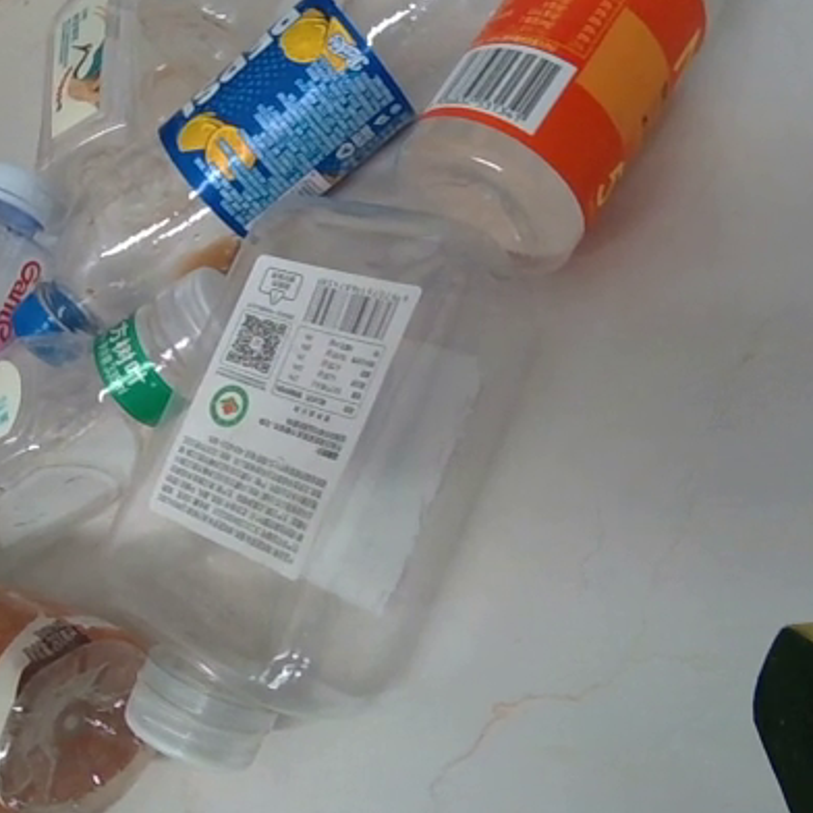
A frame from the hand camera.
Prompt: Scanning this image right to left, as in Arabic, would you reach the orange-label bottle seen at [581, 57] before or after the centre?
[a] before
[b] after
Response: a

Prompt: Is the orange-label bottle seen at [581, 57] lost if only the left half of the frame is kept?
[a] no
[b] yes
Response: b

